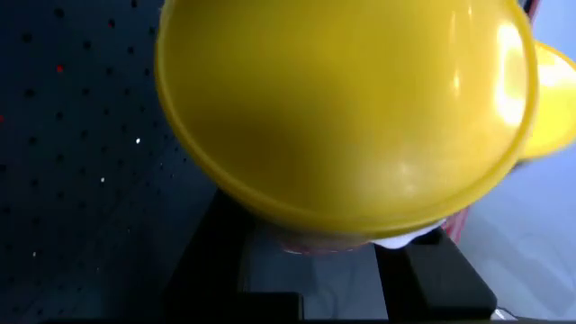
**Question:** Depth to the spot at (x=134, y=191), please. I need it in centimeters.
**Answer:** 31.8cm, roughly.

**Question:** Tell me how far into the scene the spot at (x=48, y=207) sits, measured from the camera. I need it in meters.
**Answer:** Its depth is about 0.248m.

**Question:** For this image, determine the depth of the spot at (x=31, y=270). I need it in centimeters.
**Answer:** Its depth is about 25.7cm.

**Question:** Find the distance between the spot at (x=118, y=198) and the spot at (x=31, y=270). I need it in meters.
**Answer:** Around 0.090m.

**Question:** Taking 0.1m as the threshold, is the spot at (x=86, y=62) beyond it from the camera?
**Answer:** yep

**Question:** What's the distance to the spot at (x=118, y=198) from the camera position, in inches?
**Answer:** 12.0in from the camera.

